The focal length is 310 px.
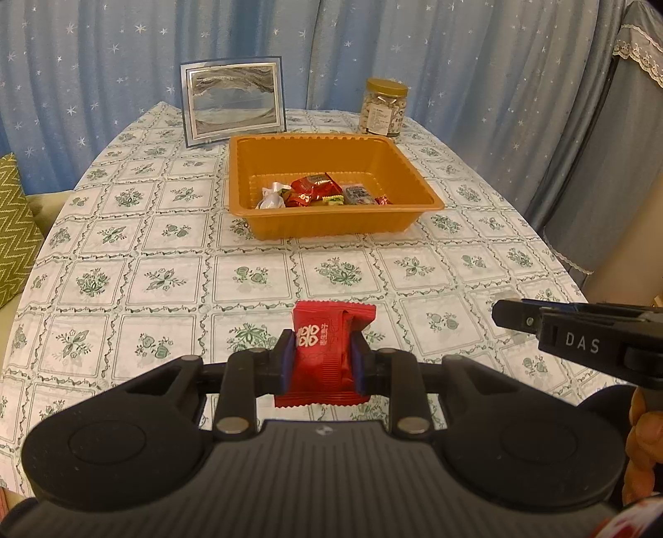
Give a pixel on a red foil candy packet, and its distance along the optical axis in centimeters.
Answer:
(327, 356), 13.5 centimeters

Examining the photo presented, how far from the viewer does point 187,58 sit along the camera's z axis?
644 millimetres

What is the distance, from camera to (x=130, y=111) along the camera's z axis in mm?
694

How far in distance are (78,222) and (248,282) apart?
0.992 ft

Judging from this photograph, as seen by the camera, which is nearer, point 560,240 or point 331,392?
point 331,392

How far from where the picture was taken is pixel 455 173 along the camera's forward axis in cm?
58.7

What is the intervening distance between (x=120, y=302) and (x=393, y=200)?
0.41 metres

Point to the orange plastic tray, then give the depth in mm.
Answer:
(327, 223), 372 mm

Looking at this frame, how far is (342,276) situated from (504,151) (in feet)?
3.92

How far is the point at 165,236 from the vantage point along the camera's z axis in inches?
14.27

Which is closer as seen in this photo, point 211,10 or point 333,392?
point 333,392

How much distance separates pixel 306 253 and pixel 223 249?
0.333ft

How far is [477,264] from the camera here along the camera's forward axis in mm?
398

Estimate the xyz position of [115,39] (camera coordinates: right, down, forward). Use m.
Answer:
(-0.562, -0.603, 0.521)

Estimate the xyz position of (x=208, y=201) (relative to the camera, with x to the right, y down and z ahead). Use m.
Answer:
(-0.167, -0.088, 0.425)

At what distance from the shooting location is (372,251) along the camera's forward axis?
0.39 metres

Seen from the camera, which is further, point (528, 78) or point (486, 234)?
point (528, 78)

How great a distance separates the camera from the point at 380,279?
356mm

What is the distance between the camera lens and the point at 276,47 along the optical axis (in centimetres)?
64.9

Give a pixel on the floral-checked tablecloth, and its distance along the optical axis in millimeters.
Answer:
(165, 265), 329 millimeters
